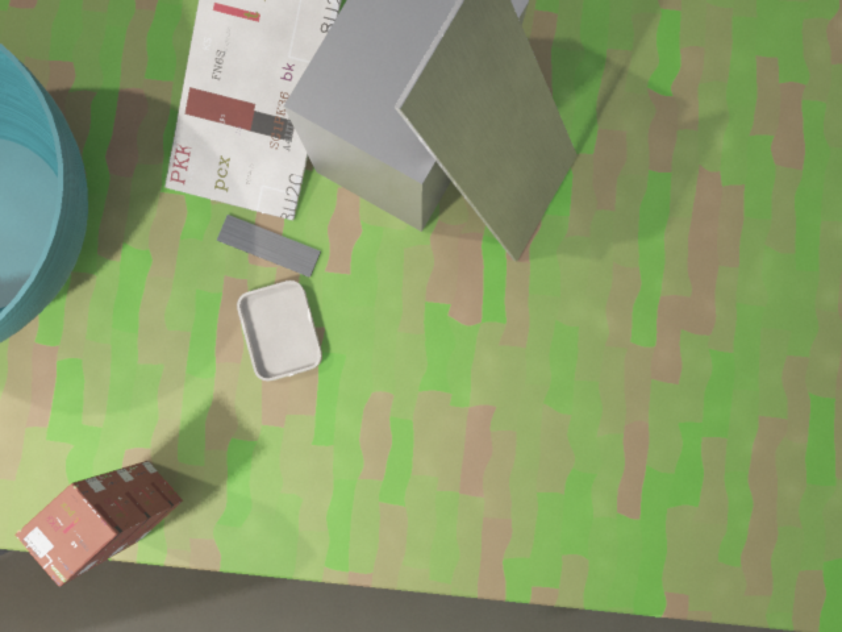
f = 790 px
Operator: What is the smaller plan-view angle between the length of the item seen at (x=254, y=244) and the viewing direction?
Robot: 69°
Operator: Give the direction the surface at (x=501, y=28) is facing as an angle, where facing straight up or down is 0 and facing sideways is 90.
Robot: 64°
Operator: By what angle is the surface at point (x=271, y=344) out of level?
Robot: 0°
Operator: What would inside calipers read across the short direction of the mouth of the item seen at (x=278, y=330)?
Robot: 5.1cm
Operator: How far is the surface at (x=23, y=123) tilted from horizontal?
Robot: 56°
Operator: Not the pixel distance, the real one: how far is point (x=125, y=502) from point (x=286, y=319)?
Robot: 18.7cm
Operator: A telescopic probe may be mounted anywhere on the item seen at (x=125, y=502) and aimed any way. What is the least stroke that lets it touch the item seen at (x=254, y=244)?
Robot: 18.6cm
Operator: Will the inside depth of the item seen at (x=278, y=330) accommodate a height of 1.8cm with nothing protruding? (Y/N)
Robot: N
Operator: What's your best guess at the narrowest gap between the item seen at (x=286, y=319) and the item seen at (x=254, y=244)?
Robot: 0.8cm
